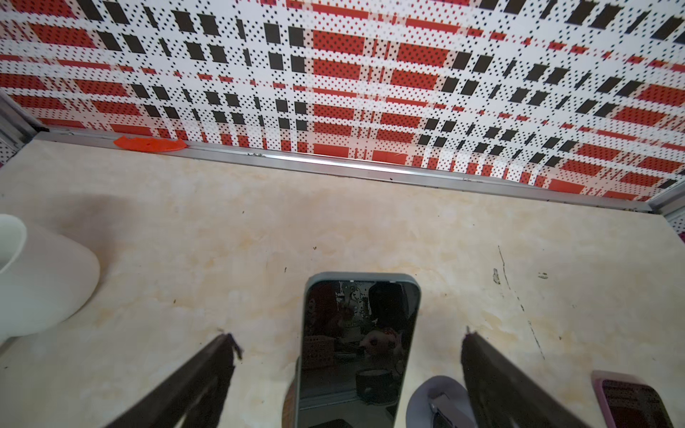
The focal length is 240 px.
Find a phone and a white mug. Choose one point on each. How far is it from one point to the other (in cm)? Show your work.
Phone: at (360, 308), depth ~ 14.2 cm
White mug: at (62, 262), depth ~ 24.2 cm
Gap in the image plane ~ 29.3 cm
Depth gap = 24.2 - 14.2 = 10.0 cm
Straight-line distance = sqrt(gap in the image plane**2 + depth gap**2) = sqrt(29.3**2 + 10.0**2) = 31.0 cm
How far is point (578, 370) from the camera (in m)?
0.293
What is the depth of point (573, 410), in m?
0.269
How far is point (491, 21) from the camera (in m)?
0.294
